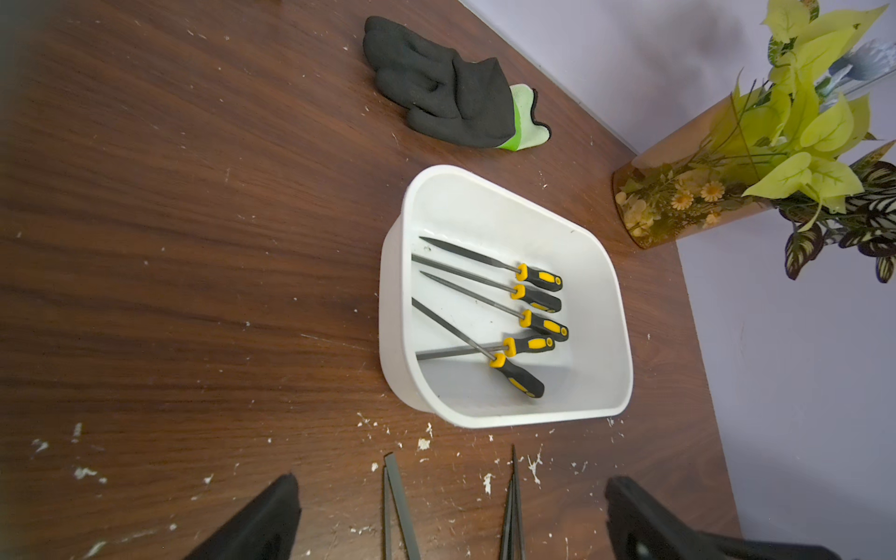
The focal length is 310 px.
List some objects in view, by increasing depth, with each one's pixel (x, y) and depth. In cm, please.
1. yellow black handled file: [523, 380]; 28.3 cm
2. yellow black handled file: [533, 344]; 29.5 cm
3. black green glove: [449, 98]; 30.7 cm
4. yellow black handled file: [546, 302]; 31.9 cm
5. white plastic bin: [589, 374]; 31.9 cm
6. yellow black handled file: [557, 331]; 32.4 cm
7. yellow black handled file: [543, 279]; 33.3 cm
8. glass vase: [671, 191]; 46.3 cm

